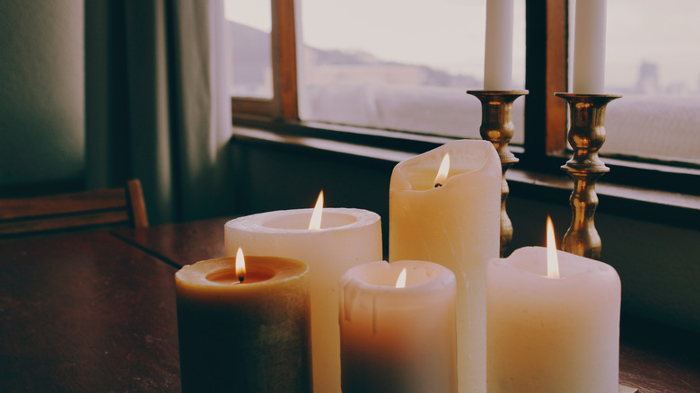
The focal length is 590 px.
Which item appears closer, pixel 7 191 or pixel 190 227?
pixel 190 227

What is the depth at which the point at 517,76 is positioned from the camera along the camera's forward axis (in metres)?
1.42

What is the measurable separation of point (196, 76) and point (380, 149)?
76cm

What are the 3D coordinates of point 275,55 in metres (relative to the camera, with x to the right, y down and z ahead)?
(-0.26, -0.50, 2.10)

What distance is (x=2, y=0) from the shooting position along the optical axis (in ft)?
6.34

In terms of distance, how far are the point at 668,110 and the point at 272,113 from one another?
1479 mm

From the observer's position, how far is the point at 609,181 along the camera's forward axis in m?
1.02

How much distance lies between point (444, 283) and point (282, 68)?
1.89 m

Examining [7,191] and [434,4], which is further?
[7,191]

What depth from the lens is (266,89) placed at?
101 inches

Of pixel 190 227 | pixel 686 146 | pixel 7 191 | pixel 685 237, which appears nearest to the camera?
pixel 685 237

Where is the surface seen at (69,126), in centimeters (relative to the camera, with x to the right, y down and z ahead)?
(-101, -25, 214)

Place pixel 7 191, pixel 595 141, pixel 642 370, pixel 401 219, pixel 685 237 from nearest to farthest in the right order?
pixel 401 219, pixel 595 141, pixel 642 370, pixel 685 237, pixel 7 191

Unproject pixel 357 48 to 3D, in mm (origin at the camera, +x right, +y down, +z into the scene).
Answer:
(27, -520, 2068)

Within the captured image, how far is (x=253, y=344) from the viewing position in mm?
304

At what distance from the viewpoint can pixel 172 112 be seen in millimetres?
2008

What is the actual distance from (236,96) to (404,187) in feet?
7.60

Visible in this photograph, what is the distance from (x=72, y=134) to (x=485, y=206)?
210 cm

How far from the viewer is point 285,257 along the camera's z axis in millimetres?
355

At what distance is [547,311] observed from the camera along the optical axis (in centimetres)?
29

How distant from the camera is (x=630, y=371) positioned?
0.59 meters

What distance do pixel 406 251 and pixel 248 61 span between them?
2.39m

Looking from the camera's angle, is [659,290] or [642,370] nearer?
[642,370]
